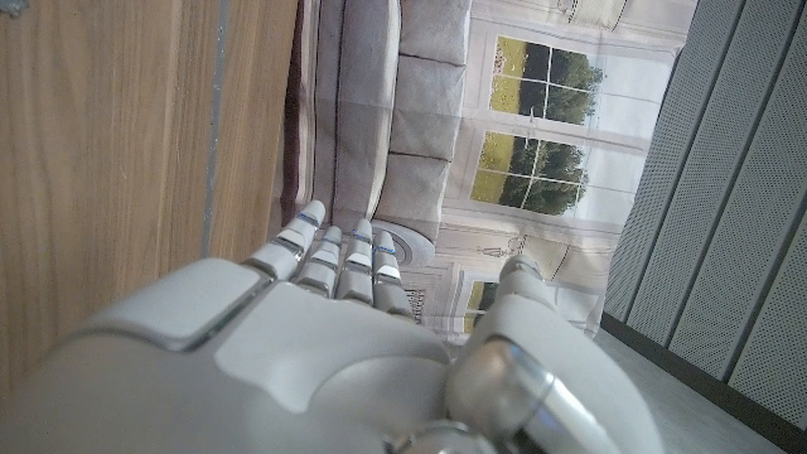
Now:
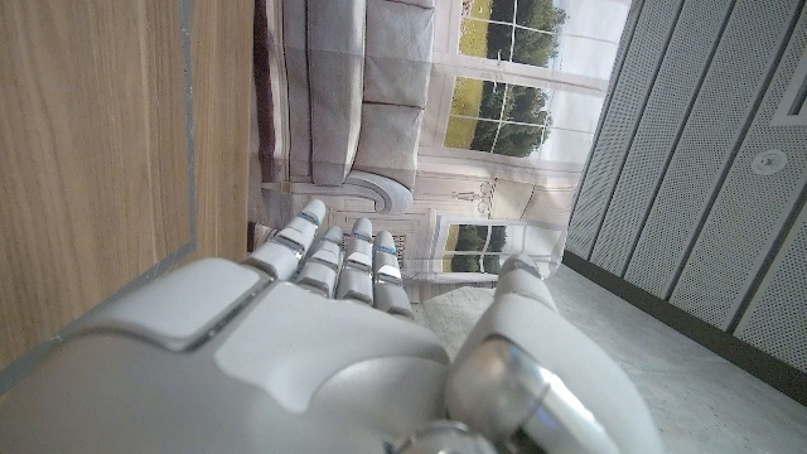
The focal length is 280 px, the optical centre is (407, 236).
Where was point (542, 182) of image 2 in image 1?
[577, 242]
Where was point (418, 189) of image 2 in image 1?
[440, 242]
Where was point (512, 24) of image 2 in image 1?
[546, 82]
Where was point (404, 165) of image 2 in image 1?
[427, 217]
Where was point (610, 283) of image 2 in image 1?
[653, 352]
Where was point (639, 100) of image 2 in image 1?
[679, 156]
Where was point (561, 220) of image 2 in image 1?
[599, 283]
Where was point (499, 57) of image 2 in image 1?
[532, 113]
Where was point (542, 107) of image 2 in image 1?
[578, 165]
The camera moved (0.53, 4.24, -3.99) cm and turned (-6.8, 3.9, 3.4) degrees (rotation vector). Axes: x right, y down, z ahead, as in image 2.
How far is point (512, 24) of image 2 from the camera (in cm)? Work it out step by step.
Match in image 1: (546, 82)
Lens distortion: small, but non-square pixels can throw off triangulation
Estimated depth: about 64.6 cm
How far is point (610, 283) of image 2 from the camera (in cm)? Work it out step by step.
Match in image 1: (653, 352)
Lens distortion: small, but non-square pixels can throw off triangulation
Estimated depth: about 142.6 cm
